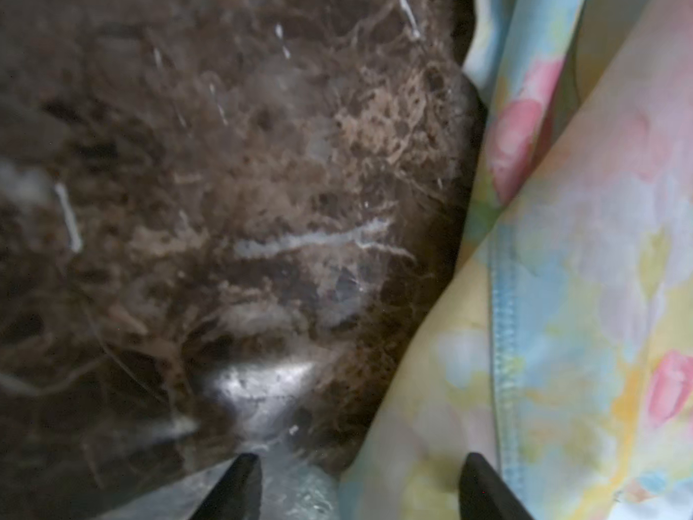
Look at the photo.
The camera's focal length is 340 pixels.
- What's the camera depth reading for the spot at pixel column 328, row 253 (mm)? Return JSON.
- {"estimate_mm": 101}
- Range to the spot at pixel column 263, row 79 (mm)? Return JSON.
- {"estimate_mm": 82}
- Say the depth of the spot at pixel column 80, row 183. [mm] Return JSON.
- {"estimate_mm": 70}
- Does the spot at pixel column 499, row 96 appear deeper in the image than the spot at pixel column 385, row 350? Return JSON.
- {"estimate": false}
- please estimate depth for the spot at pixel column 484, row 190
[mm] Return JSON.
- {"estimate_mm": 105}
- What is the depth value of the spot at pixel column 467, row 448 (mm)? Return JSON.
- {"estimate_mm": 93}
- Compute the norm of the vector from the spot at pixel column 80, row 183 to the spot at pixel column 484, row 190. [mm] Return JSON.
- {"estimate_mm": 101}
